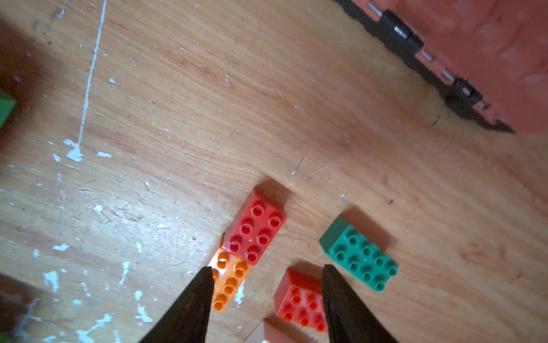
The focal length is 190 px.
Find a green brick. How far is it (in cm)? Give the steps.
Position in the image: (349, 248)
Edges: (347, 270), (370, 241)
Size in pixels = √((370 - 347)² + (270 - 241)²) = 37 px
Real size ≈ 3.0 cm
Distance from the camera = focal length · real size / size in pixels = 190 · 3.0 / 37 = 15.4 cm
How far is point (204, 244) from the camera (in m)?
0.172
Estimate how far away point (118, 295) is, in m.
0.172
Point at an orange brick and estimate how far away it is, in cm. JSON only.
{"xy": [231, 269], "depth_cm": 15.7}
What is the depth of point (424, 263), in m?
0.196
